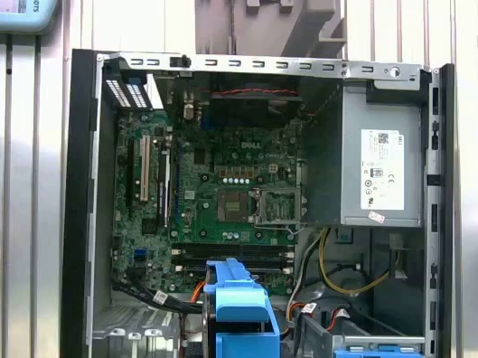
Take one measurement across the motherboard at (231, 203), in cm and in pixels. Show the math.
Physical size ≈ 24.6 cm
Edges: (115, 199), (302, 206)
Size in the image = √((302 − 115)² + (206 − 199)²) = 187 px
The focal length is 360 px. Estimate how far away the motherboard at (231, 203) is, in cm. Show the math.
Depth = focal length × physical size / size in the image = 360 × 24.6 / 187 = 47.4 cm
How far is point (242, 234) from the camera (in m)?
0.483
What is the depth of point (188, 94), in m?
0.413
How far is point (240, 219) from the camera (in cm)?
48.1
